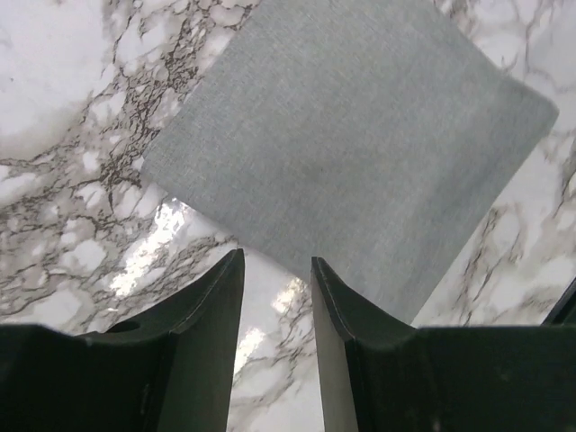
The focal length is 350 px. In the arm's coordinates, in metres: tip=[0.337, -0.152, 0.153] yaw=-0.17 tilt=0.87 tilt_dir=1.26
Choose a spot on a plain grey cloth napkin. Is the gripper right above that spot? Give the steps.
Plain grey cloth napkin: pixel (351, 135)
Going straight down, the gripper lands at: (254, 241)
Error right in the image: about 0.080 m
Error up in the image: about 0.086 m
Image right, in the arm's axes = (cos(yaw), sin(yaw)) = (cos(-0.17), sin(-0.17)) = (0.986, -0.169)
Image up, in the arm's axes = (-sin(yaw), cos(yaw)) = (0.169, 0.986)
Move = error right * image right + error up * image up = 0.080 * (0.986, -0.169) + 0.086 * (0.169, 0.986) = (0.093, 0.071) m
New position = tip + move = (0.337, -0.152) + (0.093, 0.071) = (0.430, -0.081) m
Distance to move = sqrt(0.093^2 + 0.071^2) = 0.117 m
Lined up (within 0.02 m)? 0.117 >= 0.02, so no
